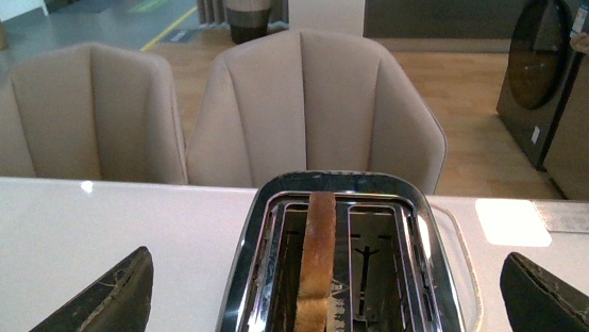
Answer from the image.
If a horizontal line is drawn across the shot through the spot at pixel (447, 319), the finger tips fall above it.
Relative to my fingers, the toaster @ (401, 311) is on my right.
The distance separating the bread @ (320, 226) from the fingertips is 18 cm.
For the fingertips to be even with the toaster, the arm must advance 12 cm.
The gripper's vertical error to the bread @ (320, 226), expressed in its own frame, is 10 cm down.
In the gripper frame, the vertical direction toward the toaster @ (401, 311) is down.
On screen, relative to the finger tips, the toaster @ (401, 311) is lower.
